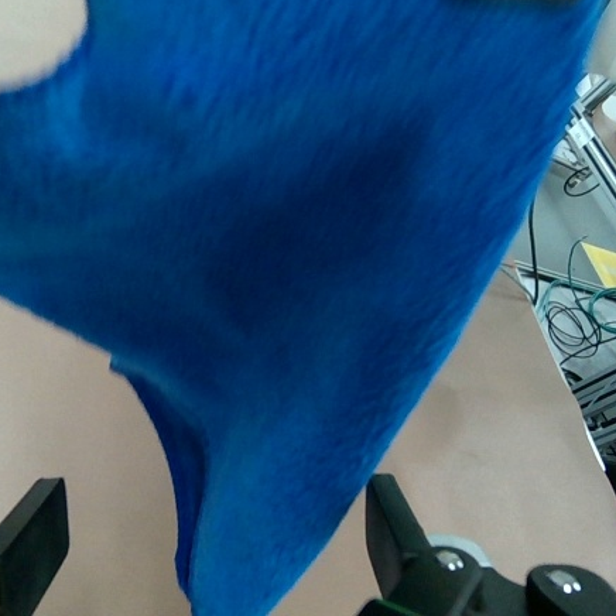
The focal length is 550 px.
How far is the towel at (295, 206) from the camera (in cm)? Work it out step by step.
Actual size: about 10.0 cm
Endpoints: (67, 59), (468, 317)
Apparent size = sqrt((468 - 67)^2 + (317 - 59)^2) = 477 px
Depth = focal length * actual size / apparent size = 550 * 10.0 / 477 = 11.5 cm
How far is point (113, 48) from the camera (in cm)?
10.5
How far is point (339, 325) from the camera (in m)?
0.129
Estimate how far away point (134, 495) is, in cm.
42.8
